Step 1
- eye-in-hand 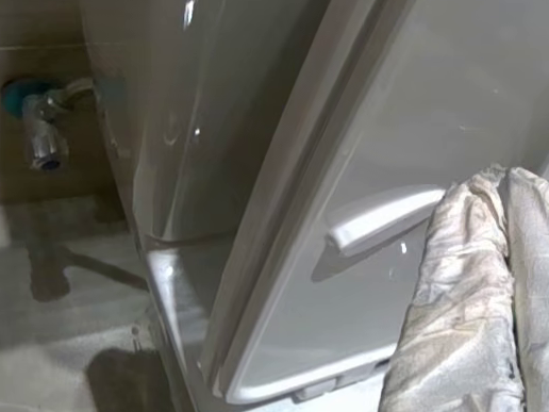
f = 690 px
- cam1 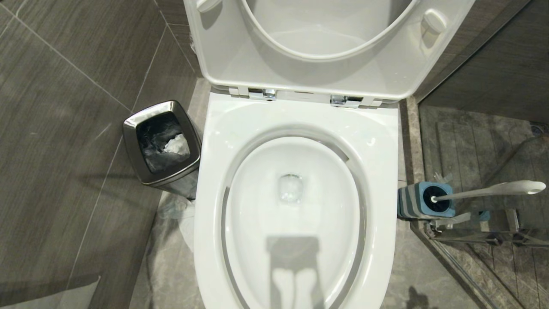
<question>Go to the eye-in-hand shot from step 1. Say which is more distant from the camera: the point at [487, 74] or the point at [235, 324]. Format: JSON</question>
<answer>{"value": "point at [235, 324]"}</answer>
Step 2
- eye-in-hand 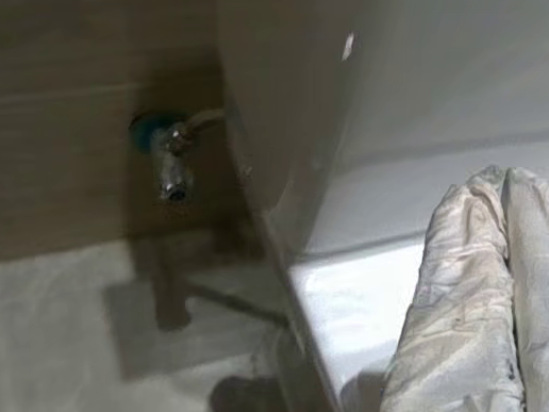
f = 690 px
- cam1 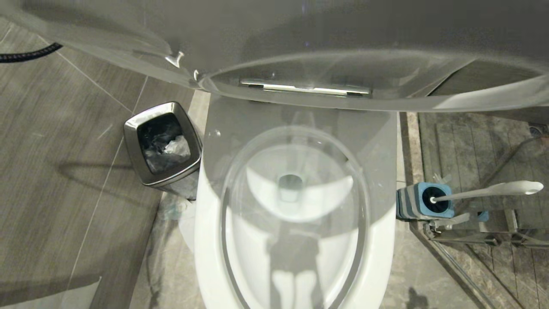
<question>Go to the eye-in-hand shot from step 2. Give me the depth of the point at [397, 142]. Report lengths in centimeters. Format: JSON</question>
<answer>{"value_cm": 28.2}</answer>
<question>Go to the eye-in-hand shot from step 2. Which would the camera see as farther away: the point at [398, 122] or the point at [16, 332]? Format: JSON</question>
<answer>{"value": "point at [16, 332]"}</answer>
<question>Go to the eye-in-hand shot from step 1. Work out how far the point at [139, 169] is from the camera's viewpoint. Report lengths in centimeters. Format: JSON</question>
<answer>{"value_cm": 34.7}</answer>
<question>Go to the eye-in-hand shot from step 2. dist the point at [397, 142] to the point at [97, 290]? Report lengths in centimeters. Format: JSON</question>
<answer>{"value_cm": 59.4}</answer>
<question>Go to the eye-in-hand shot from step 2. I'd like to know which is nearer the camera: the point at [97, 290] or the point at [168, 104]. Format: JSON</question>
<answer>{"value": "point at [168, 104]"}</answer>
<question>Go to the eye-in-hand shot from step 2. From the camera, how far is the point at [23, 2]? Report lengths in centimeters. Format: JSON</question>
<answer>{"value_cm": 51.4}</answer>
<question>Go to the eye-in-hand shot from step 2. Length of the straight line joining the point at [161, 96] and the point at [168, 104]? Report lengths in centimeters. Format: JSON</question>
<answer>{"value_cm": 1.0}</answer>
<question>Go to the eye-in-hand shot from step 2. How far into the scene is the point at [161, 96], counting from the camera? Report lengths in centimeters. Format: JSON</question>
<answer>{"value_cm": 62.9}</answer>
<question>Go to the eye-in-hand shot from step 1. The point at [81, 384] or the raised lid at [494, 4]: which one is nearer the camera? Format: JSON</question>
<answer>{"value": "raised lid at [494, 4]"}</answer>
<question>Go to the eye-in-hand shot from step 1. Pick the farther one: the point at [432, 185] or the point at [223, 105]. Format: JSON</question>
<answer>{"value": "point at [223, 105]"}</answer>
